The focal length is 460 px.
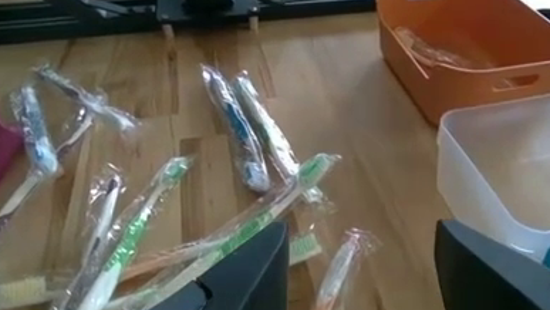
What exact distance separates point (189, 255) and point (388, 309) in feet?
0.464

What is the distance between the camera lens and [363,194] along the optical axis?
375 mm

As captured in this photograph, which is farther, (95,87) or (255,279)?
(95,87)

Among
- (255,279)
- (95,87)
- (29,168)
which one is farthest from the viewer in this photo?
(95,87)

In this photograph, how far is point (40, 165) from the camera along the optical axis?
37.4cm

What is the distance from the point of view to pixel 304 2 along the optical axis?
2.000ft

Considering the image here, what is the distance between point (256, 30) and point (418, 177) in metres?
0.302

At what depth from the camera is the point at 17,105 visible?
47.1 cm

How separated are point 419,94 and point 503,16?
0.494 ft

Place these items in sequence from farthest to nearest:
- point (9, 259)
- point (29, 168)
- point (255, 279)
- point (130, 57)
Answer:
point (130, 57), point (29, 168), point (9, 259), point (255, 279)

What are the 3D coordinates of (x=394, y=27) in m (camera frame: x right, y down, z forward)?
(0.141, -0.149, 0.530)

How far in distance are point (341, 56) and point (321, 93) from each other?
0.265ft

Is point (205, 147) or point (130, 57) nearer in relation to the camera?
point (205, 147)

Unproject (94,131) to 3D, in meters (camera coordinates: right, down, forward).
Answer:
(-0.163, -0.021, 0.442)

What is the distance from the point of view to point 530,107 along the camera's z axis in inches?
14.17

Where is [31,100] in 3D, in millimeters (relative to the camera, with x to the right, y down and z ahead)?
(-230, -52, 469)

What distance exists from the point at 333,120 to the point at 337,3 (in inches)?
9.15

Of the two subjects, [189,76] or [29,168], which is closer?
[29,168]

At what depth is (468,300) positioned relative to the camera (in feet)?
0.274

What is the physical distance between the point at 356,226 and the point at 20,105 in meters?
0.339

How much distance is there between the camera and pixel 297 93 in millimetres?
484

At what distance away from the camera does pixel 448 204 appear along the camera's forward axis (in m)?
0.357

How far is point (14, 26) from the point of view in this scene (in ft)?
1.887
